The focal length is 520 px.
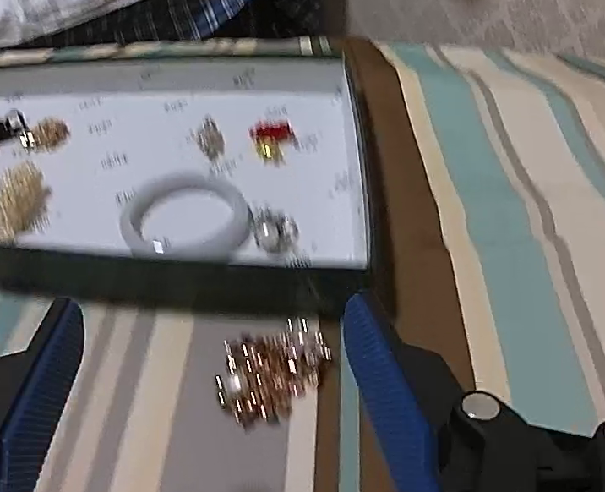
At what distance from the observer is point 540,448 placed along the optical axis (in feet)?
0.24

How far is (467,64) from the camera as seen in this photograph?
0.46 m

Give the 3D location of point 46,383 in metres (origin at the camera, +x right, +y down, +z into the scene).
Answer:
(-0.044, 0.026, 0.082)

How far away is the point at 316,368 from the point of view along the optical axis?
0.21m

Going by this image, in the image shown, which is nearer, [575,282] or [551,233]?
[575,282]

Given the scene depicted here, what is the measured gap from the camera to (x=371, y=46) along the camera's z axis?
0.48 metres

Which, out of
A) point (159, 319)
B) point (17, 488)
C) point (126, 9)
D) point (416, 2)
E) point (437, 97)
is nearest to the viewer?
point (17, 488)

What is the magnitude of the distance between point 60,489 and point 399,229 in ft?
0.67

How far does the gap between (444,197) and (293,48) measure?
245mm

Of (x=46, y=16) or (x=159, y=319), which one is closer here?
(x=159, y=319)

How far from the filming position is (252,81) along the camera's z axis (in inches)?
14.63

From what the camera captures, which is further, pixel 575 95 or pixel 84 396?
pixel 575 95

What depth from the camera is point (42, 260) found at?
216mm

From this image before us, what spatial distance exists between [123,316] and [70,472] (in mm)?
81

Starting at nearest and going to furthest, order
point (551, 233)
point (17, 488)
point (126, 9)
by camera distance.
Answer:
point (17, 488) → point (551, 233) → point (126, 9)

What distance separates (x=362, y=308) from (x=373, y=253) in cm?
11.1

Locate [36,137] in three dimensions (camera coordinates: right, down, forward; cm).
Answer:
(-18.9, -7.5, 33.0)

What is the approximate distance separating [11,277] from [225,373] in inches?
4.66

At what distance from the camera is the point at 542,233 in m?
0.28

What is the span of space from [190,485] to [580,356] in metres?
0.18

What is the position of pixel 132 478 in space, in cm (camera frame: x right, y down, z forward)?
(-6.0, 9.0, 17.5)

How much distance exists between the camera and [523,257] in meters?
0.26

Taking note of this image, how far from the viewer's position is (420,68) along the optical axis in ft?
1.36
